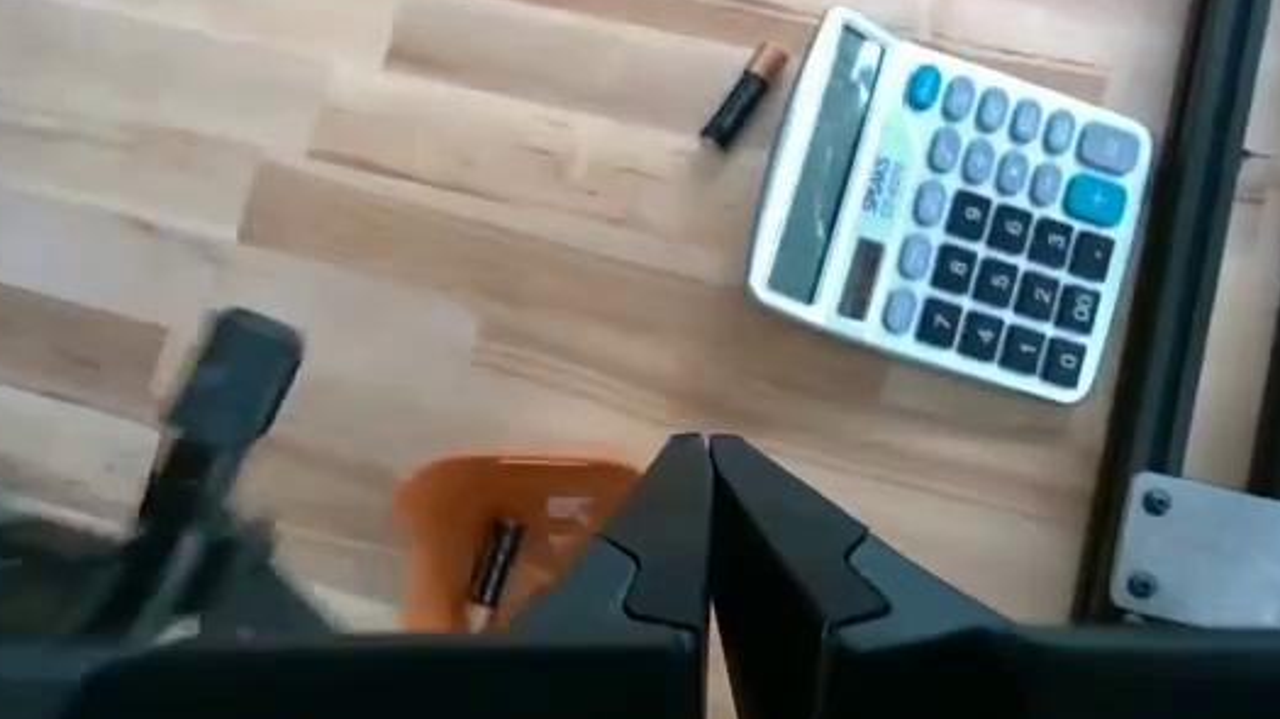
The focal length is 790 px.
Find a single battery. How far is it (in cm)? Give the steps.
Position in the image: (742, 93)
Opposite edges: (713, 143), (776, 50)
Apparent span = sqrt((776 - 713)**2 + (143 - 50)**2) = 112 px
Actual span ~ 4.8 cm
Depth = focal length * actual span / apparent span = 790 * 4.8 / 112 = 33.9 cm
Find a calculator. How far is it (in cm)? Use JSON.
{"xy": [956, 232], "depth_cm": 30.3}
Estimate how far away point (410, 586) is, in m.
0.297
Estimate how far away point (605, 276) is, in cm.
33.6
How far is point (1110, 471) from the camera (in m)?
0.307
